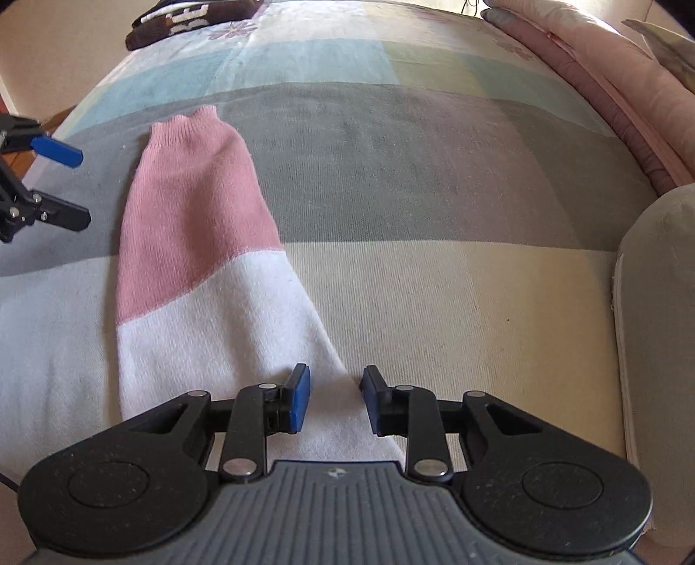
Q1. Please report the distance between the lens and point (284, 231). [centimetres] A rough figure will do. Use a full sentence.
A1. Along the camera's viewing axis, point (284, 231) is 21 centimeters out.

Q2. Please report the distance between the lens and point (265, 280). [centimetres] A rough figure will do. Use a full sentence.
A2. Along the camera's viewing axis, point (265, 280) is 19 centimeters out.

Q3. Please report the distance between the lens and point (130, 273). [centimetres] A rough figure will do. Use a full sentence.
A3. Along the camera's viewing axis, point (130, 273) is 19 centimeters out.

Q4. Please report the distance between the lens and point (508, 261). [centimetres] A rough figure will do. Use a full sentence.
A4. Along the camera's viewing axis, point (508, 261) is 21 centimeters out.

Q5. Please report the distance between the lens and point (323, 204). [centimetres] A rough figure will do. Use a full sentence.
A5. Along the camera's viewing axis, point (323, 204) is 22 centimeters out.

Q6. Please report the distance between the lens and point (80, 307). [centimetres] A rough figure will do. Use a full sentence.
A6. Along the camera's viewing axis, point (80, 307) is 18 centimeters out.

